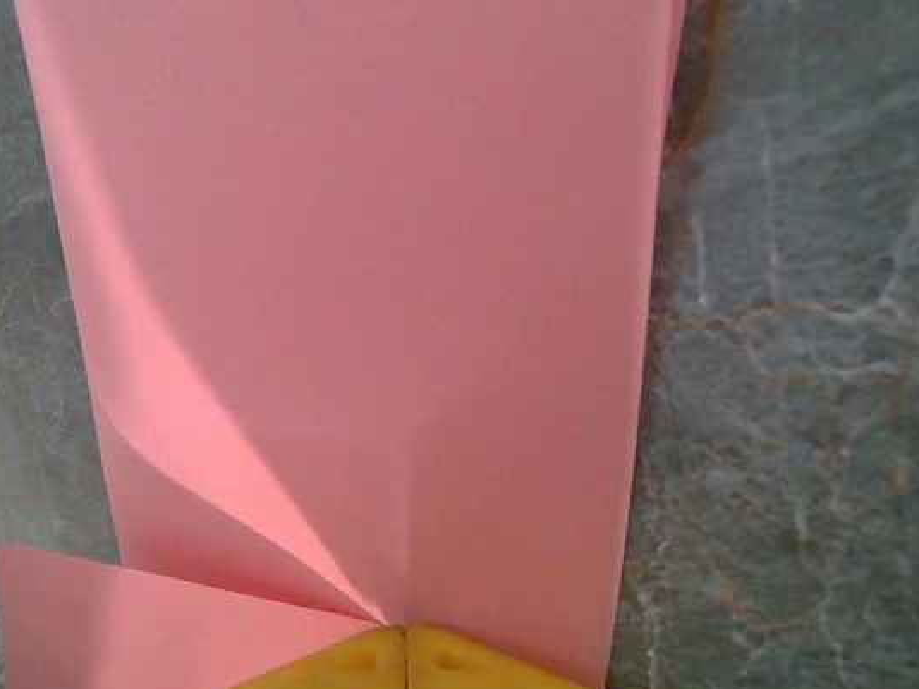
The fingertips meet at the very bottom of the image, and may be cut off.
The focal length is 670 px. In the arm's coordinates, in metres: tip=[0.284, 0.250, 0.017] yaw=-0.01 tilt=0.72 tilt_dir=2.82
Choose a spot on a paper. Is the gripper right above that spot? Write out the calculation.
Paper: pixel (356, 224)
Going straight down, the gripper lands at: (414, 658)
Gap right in the image ≈ -0.007 m
Gap up in the image ≈ 0.058 m
Image right, in the arm's axes = (cos(yaw), sin(yaw)) = (cos(-0.01), sin(-0.01)) = (1.000, -0.010)
Image up, in the arm's axes = (-sin(yaw), cos(yaw)) = (0.010, 1.000)
Move = gap right * image right + gap up * image up = -0.007 * (1.000, -0.010) + 0.058 * (0.010, 1.000) = (-0.006, 0.058) m
New position = tip + move = (0.284, 0.250) + (-0.006, 0.058) = (0.278, 0.308) m
Length of the move = sqrt((-0.006)^2 + 0.058^2) = 0.058 m
Lined up (within 0.02 m)? 0.058 >= 0.02, so no
